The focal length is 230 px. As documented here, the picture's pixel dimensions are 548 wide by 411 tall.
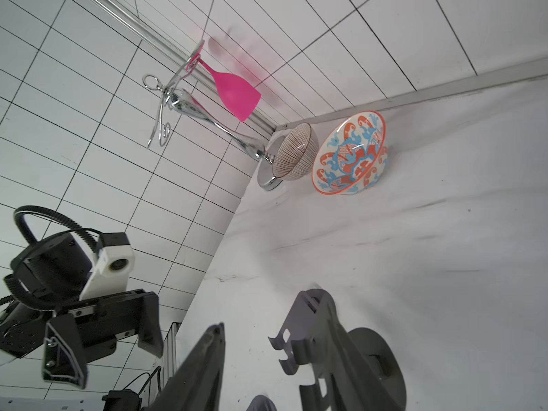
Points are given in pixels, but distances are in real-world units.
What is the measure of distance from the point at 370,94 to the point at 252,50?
25.2 cm

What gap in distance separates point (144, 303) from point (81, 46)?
0.65 metres

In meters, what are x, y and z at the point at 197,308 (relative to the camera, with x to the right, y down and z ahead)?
(-0.228, 0.286, 0.682)

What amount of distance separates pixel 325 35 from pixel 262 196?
37.5 cm

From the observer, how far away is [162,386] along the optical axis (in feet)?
2.03

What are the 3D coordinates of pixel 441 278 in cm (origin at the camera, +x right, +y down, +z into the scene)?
(15.8, 6.4, 21.8)

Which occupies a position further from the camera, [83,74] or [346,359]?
[83,74]

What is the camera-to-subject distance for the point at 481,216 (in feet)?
0.70

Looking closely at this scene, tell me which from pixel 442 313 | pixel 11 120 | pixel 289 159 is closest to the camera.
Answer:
pixel 442 313

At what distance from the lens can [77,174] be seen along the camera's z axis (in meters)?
0.62

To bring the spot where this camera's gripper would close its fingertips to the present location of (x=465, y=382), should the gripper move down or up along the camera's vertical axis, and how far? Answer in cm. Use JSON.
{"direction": "down", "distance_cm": 7.6}

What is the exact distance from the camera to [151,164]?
0.69 metres

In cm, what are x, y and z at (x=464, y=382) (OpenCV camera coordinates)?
(14.7, 12.7, 17.8)

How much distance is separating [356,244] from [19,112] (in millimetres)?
812

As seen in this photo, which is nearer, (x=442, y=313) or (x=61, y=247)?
(x=442, y=313)

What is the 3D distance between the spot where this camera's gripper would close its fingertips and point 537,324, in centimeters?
19.7

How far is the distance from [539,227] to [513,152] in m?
0.07

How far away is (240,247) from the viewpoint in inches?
23.95

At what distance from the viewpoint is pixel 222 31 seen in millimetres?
468

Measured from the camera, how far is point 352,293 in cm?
28.7

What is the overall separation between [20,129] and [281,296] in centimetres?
72.9

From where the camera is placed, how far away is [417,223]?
257 mm

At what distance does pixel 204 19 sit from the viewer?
46.0 cm

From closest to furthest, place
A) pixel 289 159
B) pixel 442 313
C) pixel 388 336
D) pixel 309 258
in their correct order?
pixel 442 313, pixel 388 336, pixel 309 258, pixel 289 159

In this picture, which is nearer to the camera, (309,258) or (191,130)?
(309,258)

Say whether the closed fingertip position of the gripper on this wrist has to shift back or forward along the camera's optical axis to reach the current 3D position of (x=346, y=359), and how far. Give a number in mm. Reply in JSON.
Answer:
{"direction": "back", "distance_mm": 23}

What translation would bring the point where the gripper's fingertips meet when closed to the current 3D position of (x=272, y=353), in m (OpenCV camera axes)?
(-0.003, 0.164, 0.261)
